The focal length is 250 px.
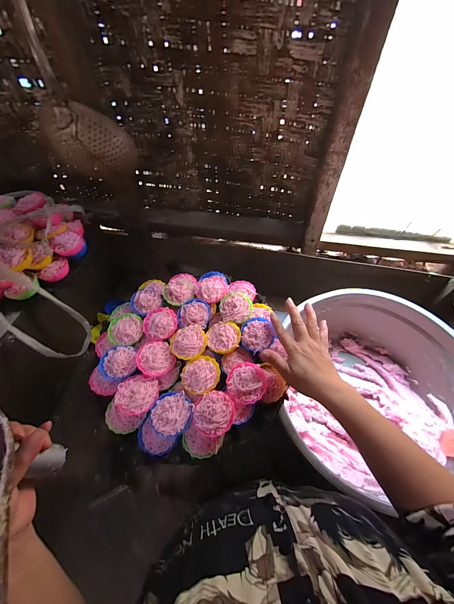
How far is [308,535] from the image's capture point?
260 millimetres

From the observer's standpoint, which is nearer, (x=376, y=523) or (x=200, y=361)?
(x=376, y=523)

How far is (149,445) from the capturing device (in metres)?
0.369

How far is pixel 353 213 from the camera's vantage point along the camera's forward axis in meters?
1.002

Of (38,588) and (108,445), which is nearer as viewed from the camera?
(38,588)

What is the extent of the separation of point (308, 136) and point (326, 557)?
2.360ft

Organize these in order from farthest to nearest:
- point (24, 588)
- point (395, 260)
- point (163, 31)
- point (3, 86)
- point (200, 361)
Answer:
point (395, 260)
point (3, 86)
point (163, 31)
point (200, 361)
point (24, 588)

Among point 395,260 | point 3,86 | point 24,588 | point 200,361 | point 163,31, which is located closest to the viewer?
point 24,588

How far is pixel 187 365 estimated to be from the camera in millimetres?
412

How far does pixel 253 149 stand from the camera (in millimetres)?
648

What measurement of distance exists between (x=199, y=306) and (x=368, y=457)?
1.107ft

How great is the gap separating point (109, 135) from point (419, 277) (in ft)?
2.516

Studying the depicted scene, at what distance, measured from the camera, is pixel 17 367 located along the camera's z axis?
51.4cm

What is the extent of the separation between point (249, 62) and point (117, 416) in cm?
70.1

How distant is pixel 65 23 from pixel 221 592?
78.1 centimetres

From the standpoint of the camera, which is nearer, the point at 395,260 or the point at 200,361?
the point at 200,361

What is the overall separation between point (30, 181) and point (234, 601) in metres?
1.139

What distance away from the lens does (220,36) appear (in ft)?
1.616

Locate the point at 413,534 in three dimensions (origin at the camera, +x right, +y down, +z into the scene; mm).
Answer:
(219, 273, 299)

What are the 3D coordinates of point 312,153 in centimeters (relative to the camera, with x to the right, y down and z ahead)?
(20.4, -35.6, 61.1)

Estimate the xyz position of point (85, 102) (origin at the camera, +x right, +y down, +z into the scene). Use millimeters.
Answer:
(-276, -390, 496)

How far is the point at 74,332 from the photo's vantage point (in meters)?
0.620

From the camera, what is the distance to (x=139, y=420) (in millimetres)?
393
